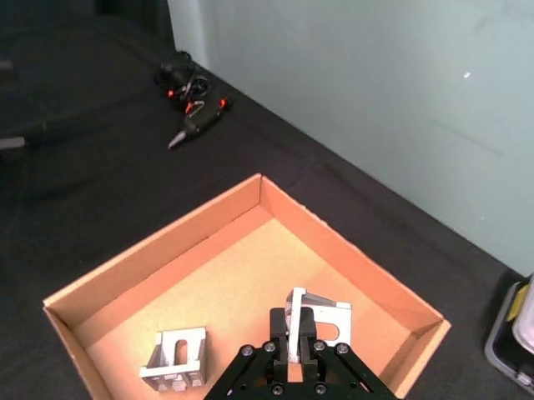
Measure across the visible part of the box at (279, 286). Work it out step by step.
Physical size ≈ 24.5 cm
Edges: (64, 288), (403, 285)
Size in pixels = √((403 − 64)² + (288 − 285)²) = 339 px
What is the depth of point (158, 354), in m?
0.23
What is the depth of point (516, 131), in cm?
48.3
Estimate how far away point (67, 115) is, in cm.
42.0
